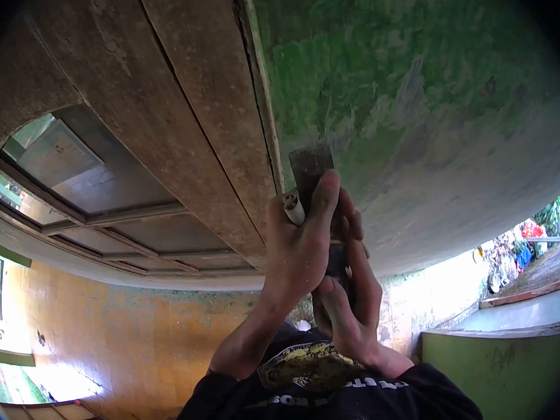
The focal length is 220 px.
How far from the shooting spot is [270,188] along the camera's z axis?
242 millimetres

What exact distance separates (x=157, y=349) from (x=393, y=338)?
206.7 centimetres

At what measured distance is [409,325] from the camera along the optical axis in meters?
1.392

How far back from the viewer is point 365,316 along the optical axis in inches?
6.82

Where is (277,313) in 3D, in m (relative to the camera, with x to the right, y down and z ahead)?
(-0.002, 0.096, 0.184)

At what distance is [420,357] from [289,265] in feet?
7.014

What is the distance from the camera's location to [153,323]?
1.539m

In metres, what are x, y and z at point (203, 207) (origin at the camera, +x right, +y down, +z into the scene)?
(-0.106, -0.004, 0.286)

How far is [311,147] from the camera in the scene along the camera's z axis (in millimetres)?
181

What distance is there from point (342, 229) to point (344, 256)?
0.025 meters

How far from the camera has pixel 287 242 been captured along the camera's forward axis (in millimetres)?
170

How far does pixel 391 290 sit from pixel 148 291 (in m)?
2.231

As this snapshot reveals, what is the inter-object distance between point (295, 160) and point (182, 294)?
6.133ft

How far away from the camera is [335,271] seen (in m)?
0.190

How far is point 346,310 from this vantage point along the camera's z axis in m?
0.174

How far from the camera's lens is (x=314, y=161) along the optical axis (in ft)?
0.599

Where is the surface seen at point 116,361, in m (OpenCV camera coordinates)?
(-1.684, 1.552, 1.298)
